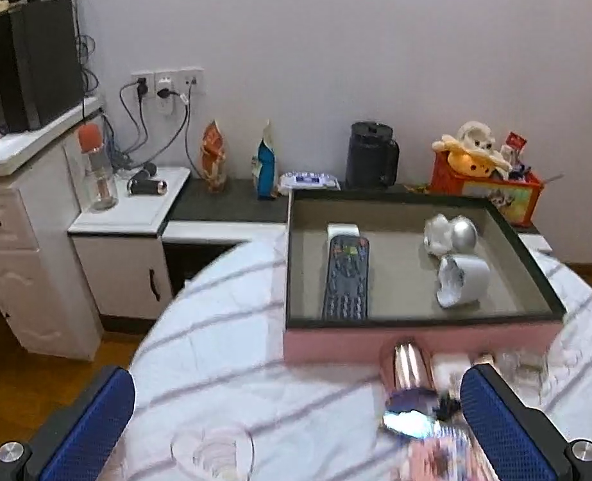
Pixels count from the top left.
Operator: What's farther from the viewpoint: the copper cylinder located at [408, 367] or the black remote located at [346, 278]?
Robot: The black remote is the farther one.
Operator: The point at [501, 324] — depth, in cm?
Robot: Estimated at 32.4 centimetres.
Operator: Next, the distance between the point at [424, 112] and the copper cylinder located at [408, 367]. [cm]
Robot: ~109.4 centimetres
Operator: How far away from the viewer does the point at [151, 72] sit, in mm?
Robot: It's 1139 millimetres away.
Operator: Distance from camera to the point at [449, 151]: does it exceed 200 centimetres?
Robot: No.
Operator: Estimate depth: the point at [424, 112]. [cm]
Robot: Depth: 120.5 centimetres.
